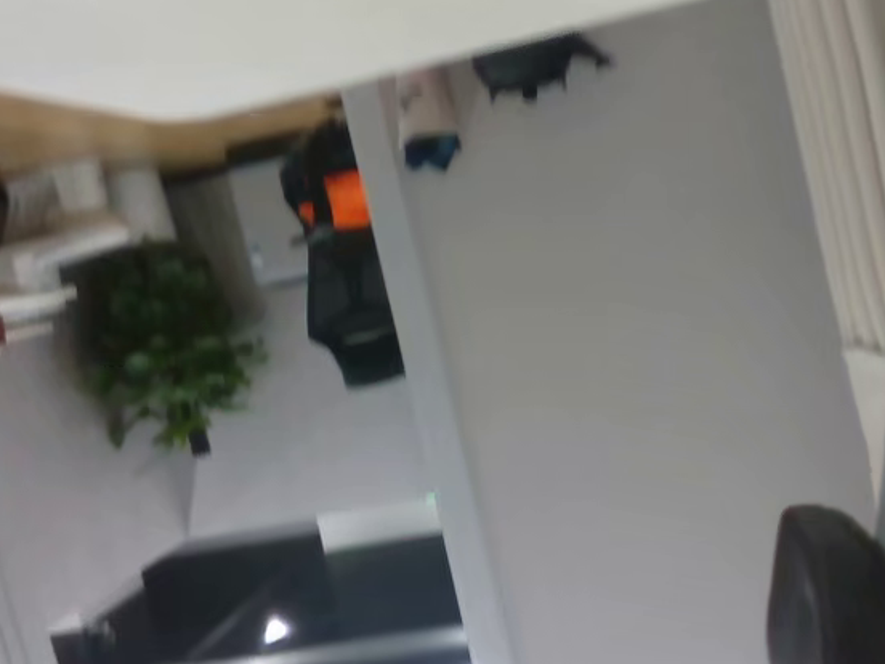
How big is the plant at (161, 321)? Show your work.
Actual span: about 100.9 cm
Edges: (135, 247), (201, 433)
Apparent span = sqrt((201 - 135)^2 + (433 - 247)^2) = 197 px
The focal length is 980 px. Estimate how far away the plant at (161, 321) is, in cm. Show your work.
Depth = focal length * actual span / apparent span = 980 * 100.9 / 197 = 501.9 cm
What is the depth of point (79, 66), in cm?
47.7
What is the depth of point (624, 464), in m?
1.61
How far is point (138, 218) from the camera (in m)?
4.91
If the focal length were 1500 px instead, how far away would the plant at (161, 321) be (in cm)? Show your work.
Depth = focal length * actual span / apparent span = 1500 * 100.9 / 197 = 768.3 cm
